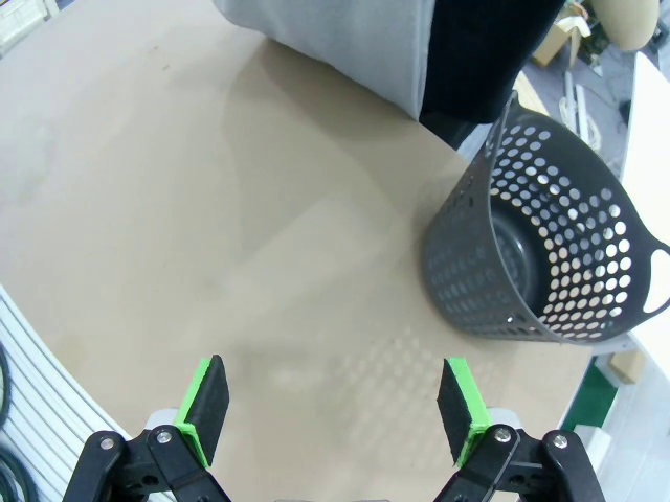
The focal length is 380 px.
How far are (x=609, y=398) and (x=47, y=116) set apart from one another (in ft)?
6.66

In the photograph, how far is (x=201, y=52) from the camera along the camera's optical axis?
1.719 feet

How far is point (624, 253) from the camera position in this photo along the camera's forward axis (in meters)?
0.36

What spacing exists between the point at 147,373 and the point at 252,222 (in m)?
0.23

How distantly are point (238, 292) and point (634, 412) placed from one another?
1.66 m

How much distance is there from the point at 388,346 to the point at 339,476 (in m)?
0.17

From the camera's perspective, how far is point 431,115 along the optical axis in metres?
0.58

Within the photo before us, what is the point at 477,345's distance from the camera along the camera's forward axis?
47.7 centimetres

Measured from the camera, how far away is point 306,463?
1.307 feet

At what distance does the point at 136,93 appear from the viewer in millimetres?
484

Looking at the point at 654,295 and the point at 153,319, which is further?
the point at 654,295

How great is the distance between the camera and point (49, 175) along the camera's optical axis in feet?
1.39

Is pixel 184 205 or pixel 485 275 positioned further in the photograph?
pixel 184 205

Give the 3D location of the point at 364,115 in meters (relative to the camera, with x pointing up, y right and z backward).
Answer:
(0.219, 0.045, -0.542)

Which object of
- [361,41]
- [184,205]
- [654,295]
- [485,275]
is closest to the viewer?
[485,275]

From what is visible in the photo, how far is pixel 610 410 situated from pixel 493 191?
57.59 inches

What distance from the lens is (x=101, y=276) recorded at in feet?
1.34

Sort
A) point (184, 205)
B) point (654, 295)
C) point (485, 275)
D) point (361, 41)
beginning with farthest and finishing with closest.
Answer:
1. point (654, 295)
2. point (184, 205)
3. point (361, 41)
4. point (485, 275)

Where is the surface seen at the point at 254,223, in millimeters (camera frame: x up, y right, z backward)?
(47, -100, -464)

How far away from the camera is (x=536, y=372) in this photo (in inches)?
19.04

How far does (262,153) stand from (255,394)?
1.017 feet

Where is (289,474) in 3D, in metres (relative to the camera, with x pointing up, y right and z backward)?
(-0.247, -0.053, -0.391)

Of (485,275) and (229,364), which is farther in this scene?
(229,364)
